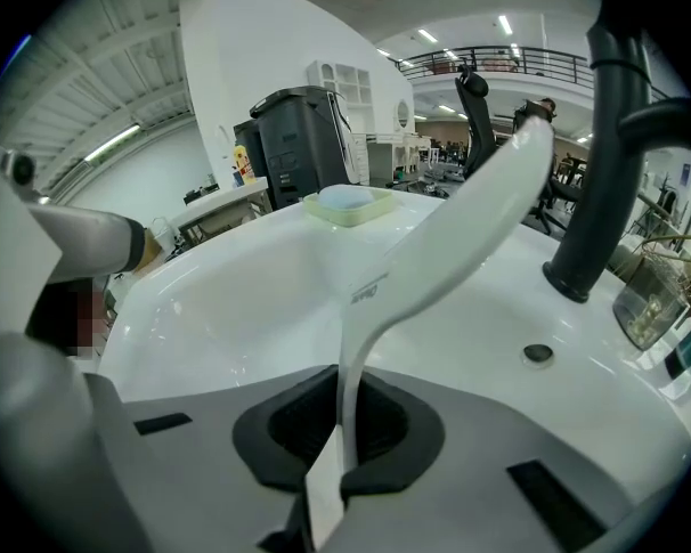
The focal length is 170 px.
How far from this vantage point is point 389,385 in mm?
65

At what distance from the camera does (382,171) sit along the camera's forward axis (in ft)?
8.836

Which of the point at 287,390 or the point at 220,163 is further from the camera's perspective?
the point at 220,163

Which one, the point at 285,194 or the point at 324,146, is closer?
the point at 324,146

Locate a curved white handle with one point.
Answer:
(439, 254)

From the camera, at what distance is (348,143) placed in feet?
3.948

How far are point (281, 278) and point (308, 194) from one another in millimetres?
1214

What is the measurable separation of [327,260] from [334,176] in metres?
1.269

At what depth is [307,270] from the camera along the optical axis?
181mm

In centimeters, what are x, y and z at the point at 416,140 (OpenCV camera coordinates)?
(142.7, -273.4, 279.2)

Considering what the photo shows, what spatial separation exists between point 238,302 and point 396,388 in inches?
6.08

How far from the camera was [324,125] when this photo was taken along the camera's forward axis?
98.1cm

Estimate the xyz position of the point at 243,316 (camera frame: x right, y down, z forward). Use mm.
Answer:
(-96, 37, 146)

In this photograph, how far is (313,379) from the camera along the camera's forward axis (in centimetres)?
7.3

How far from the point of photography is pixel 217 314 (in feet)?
0.460

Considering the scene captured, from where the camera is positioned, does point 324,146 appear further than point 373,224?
Yes

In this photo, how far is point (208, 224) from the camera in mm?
689

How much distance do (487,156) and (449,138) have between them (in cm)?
563.3
